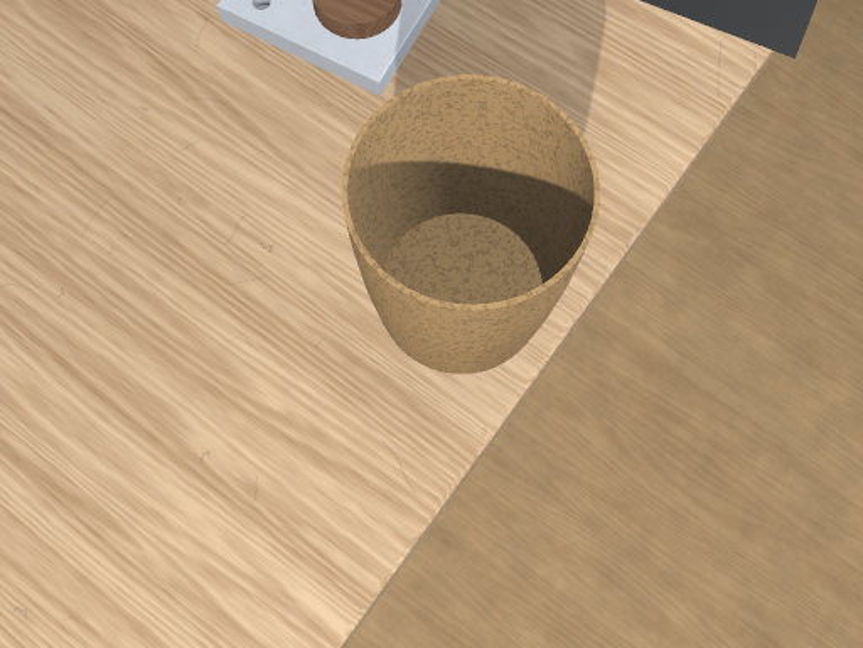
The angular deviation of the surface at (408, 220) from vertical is 7 degrees.
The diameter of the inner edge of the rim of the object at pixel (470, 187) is 0.066 metres.
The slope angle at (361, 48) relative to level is 1 degree.
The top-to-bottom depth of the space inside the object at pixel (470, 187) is 0.080 metres.
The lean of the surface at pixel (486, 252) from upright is 90 degrees.
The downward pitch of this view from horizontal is 73 degrees.
